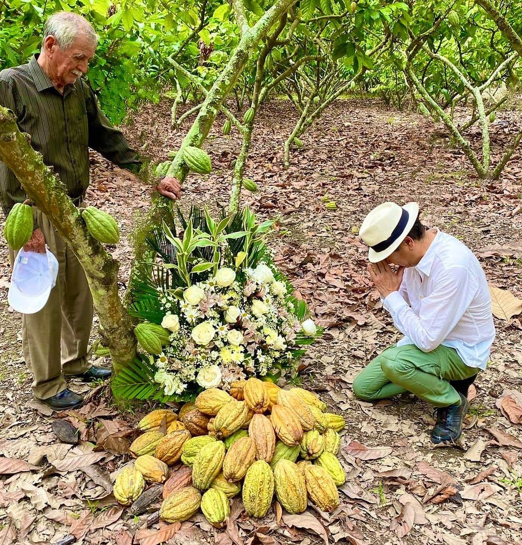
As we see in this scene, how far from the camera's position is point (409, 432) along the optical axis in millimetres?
2387

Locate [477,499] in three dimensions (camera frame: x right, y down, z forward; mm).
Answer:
(891, 935, 1991)

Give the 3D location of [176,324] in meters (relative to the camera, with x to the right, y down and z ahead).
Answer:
(-0.39, 0.24, 2.21)

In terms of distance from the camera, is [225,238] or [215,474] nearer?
[215,474]

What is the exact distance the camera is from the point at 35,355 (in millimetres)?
2459

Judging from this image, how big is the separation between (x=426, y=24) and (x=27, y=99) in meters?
5.64

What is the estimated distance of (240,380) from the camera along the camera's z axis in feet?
7.41

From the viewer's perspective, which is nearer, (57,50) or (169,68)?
(57,50)

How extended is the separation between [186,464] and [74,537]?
48 cm

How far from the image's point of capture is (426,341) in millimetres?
2260

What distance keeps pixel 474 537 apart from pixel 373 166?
580 cm

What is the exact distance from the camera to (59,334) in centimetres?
248

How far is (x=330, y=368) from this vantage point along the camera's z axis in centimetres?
289

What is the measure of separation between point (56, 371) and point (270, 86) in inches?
193

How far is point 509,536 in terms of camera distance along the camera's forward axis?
1.84 metres

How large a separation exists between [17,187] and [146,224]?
595 millimetres

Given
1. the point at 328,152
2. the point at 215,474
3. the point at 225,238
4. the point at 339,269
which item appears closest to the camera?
the point at 215,474

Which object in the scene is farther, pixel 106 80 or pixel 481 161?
pixel 481 161

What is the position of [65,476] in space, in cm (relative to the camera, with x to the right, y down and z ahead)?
(-84, 88, 209)

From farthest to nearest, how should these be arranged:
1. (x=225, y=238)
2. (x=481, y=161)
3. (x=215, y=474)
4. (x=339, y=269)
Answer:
(x=481, y=161) > (x=339, y=269) > (x=225, y=238) > (x=215, y=474)

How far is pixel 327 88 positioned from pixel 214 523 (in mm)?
8910

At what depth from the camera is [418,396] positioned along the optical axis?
2.43 metres

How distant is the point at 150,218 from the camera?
2.42 metres
